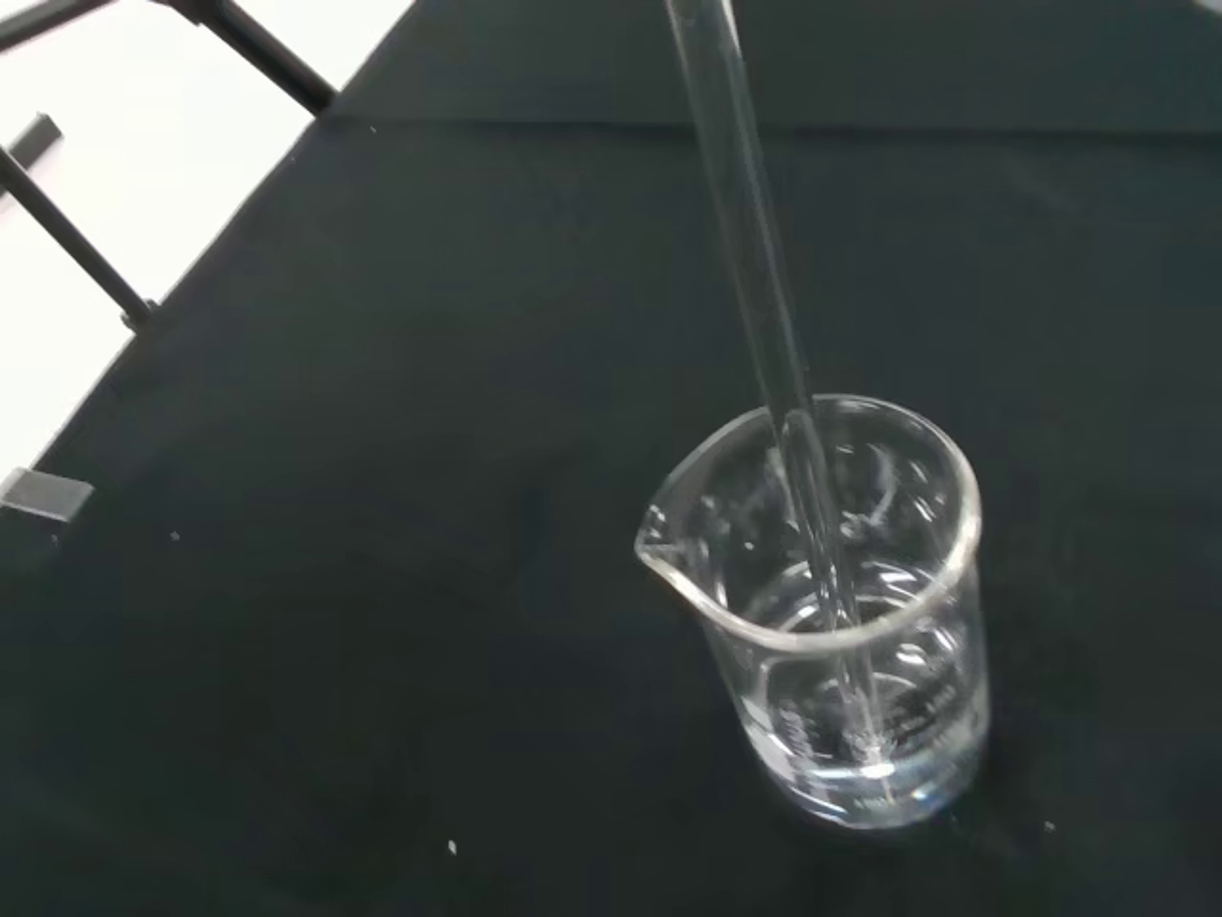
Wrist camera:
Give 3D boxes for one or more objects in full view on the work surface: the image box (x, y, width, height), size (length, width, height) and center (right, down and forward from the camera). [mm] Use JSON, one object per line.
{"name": "clear glass beaker", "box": [636, 395, 353, 434], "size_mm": [66, 66, 96], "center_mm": [56, 42, 285]}

